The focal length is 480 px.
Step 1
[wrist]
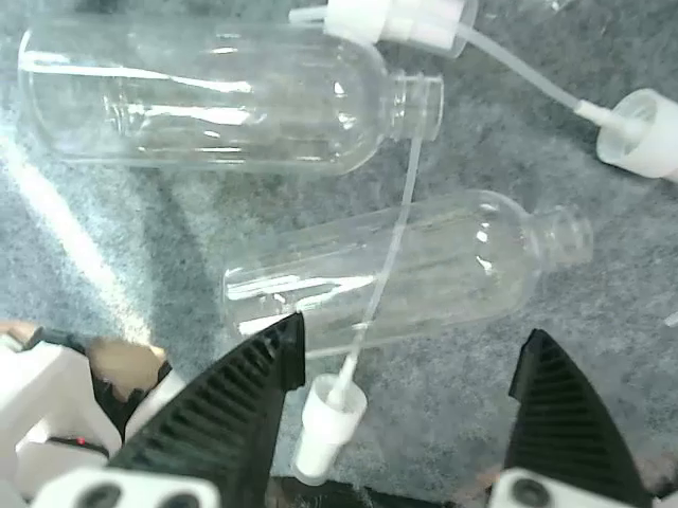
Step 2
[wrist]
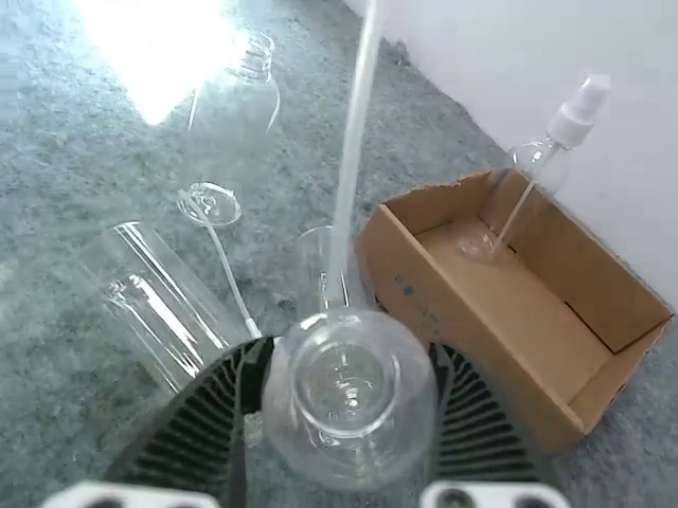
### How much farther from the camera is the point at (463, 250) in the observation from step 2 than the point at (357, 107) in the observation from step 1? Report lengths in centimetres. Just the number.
20.7

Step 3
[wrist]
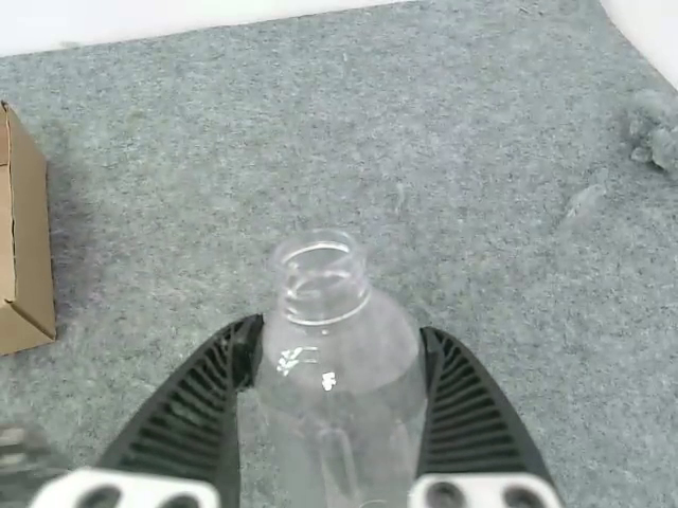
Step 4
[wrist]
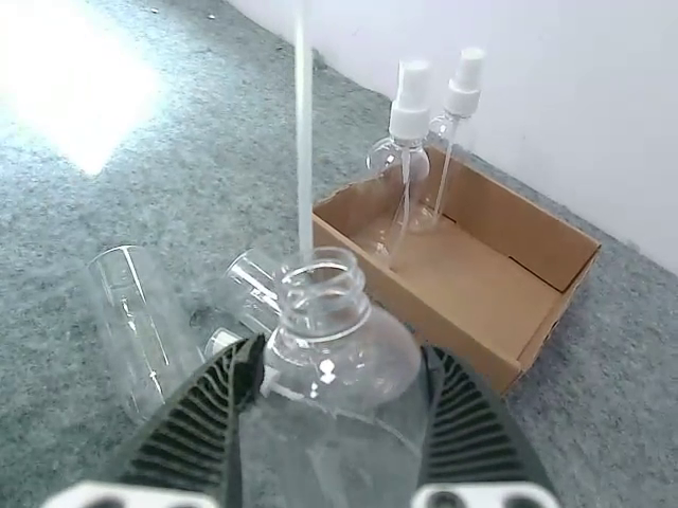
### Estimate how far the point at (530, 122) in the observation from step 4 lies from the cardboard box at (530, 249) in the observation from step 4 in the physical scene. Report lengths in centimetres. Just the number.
16.4

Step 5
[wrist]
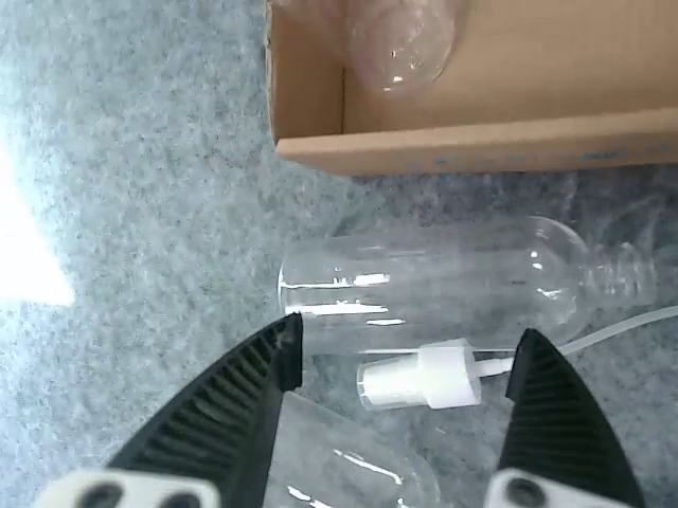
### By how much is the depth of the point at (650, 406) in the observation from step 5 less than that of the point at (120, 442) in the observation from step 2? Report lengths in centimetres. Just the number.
4.3

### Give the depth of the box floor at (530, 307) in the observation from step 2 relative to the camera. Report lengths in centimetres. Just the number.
35.4

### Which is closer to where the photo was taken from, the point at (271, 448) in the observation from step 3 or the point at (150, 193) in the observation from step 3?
point at (271, 448) in the observation from step 3

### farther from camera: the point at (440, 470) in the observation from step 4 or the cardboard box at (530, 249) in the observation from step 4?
cardboard box at (530, 249) in the observation from step 4

